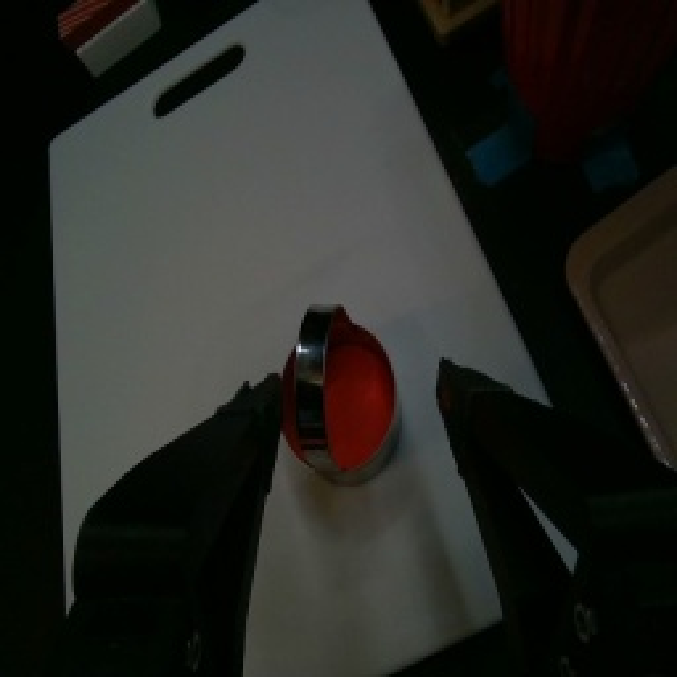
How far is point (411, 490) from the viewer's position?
19.5 centimetres

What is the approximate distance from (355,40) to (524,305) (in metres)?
0.185

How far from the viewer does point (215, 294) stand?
0.257 metres

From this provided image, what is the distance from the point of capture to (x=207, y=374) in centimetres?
24.1

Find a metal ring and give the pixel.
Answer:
(323, 400)

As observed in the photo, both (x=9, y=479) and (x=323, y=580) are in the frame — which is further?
(x=9, y=479)

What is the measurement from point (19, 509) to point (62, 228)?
153 millimetres

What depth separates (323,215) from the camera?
0.253m

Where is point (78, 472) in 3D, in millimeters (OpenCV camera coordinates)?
(-156, 61, 245)

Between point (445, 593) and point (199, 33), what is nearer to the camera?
point (445, 593)

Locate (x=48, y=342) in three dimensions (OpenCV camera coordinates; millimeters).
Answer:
(-201, 3, 284)

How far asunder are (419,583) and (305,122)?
22.1cm

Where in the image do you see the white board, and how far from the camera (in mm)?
(239, 241), 264 mm

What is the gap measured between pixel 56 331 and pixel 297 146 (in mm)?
189

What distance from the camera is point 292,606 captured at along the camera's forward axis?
193 millimetres

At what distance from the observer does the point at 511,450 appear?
9.7 centimetres

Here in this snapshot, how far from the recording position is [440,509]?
0.621ft

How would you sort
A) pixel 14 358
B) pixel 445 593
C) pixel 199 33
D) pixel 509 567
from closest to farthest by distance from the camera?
pixel 509 567 → pixel 445 593 → pixel 14 358 → pixel 199 33

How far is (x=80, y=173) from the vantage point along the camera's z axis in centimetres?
32.5
